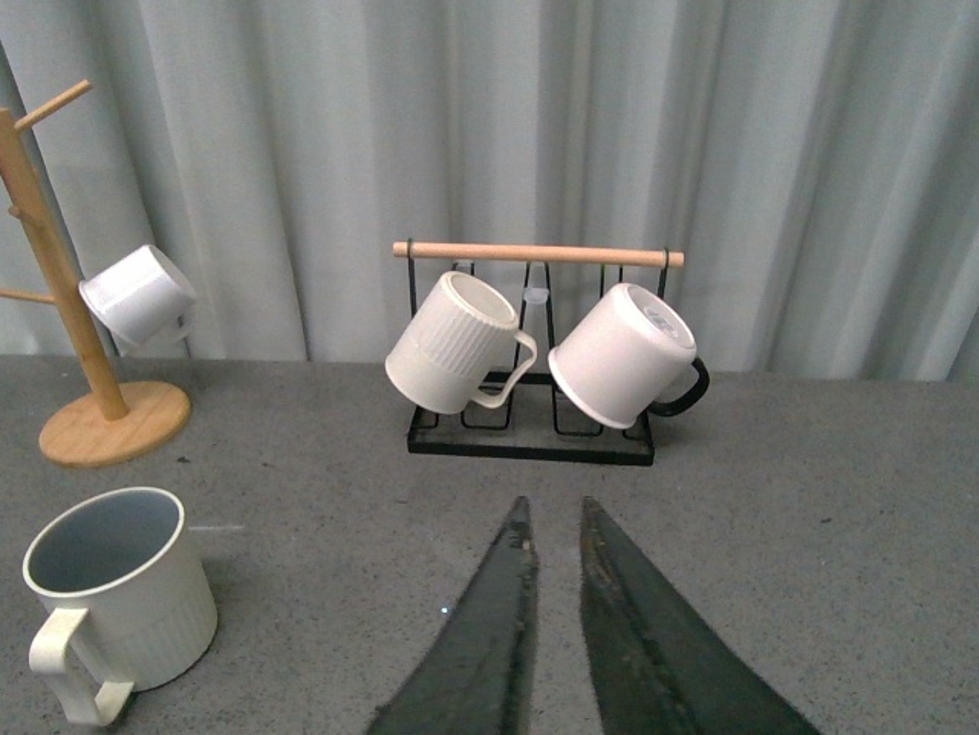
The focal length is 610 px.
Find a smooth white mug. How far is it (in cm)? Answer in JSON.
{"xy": [626, 357], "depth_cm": 46.3}
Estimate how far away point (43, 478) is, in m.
0.536
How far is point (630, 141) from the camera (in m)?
0.589
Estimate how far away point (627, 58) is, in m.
0.556
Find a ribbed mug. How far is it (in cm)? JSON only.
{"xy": [456, 342], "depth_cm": 48.1}
